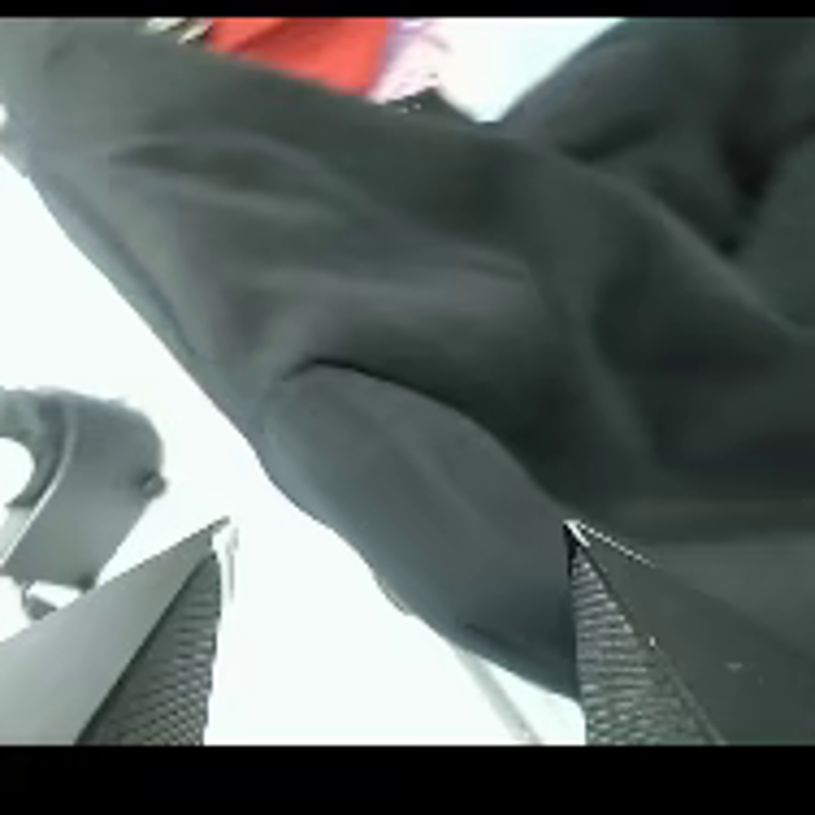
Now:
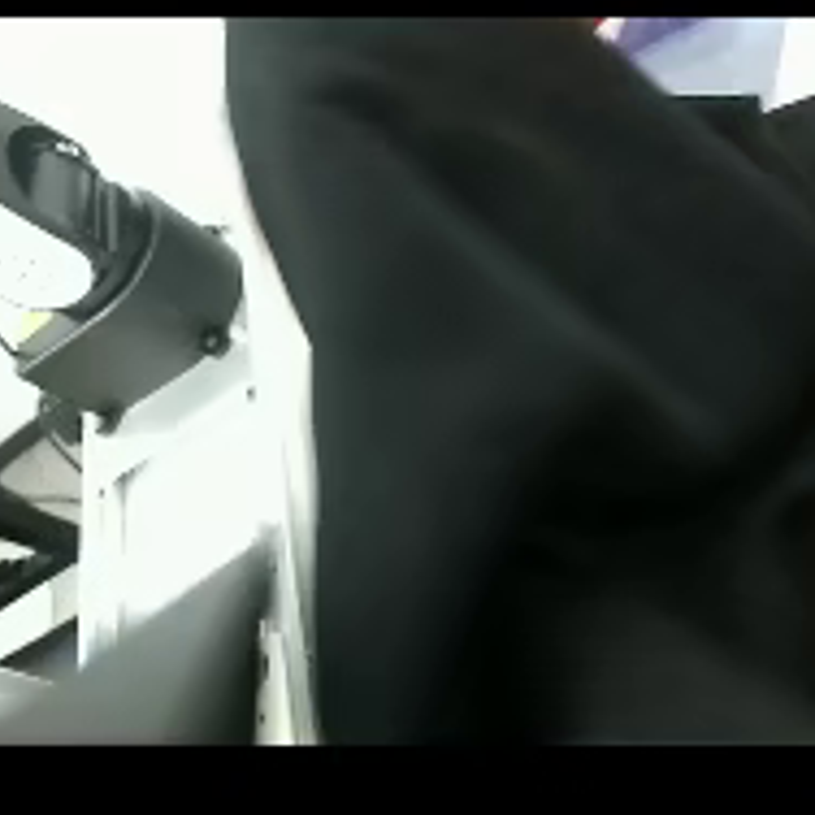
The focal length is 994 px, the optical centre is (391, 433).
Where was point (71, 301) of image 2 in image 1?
[18, 492]
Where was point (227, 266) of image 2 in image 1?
[141, 421]
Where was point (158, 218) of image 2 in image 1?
[68, 403]
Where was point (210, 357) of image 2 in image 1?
[155, 500]
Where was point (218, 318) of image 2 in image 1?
[149, 464]
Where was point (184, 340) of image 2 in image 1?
[127, 493]
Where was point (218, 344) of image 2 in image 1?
[157, 486]
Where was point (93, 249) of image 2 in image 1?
[23, 439]
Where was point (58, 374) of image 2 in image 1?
[28, 562]
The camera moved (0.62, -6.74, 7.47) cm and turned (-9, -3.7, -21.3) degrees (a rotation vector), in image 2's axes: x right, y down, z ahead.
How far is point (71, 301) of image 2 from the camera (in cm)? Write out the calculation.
In image 1: (18, 492)
Lens distortion: small
Corrected for the turn = (18, 492) rotated by (9, 3.7, 21.3) degrees = (116, 212)
Parallax in y = 212 − 301 = -89 px
Pixels from centre = 212 − 433 = -221 px
Depth = (focal length × move down − pixels from centre × move ahead) ÷ parallax = (994 × (-6.74) − (-221) × 7.47) ÷ (-89) = (-6699.56 − (-1650.87)) ÷ (-89) = -5048.69 ÷ (-89) = 56.7 cm
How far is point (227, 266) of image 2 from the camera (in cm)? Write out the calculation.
In image 1: (141, 421)
Lens distortion: small
Corrected for the turn = (141, 421) rotated by (9, 3.7, 21.3) degrees = (253, 188)
Parallax in y = 188 − 266 = -78 px
Pixels from centre = 188 − 433 = -245 px
Depth = (focal length × move down − pixels from centre × move ahead) ÷ parallax = (994 × (-6.74) − (-245) × 7.47) ÷ (-78) = (-6699.56 − (-1830.15)) ÷ (-78) = -4869.41 ÷ (-78) = 62.4 cm
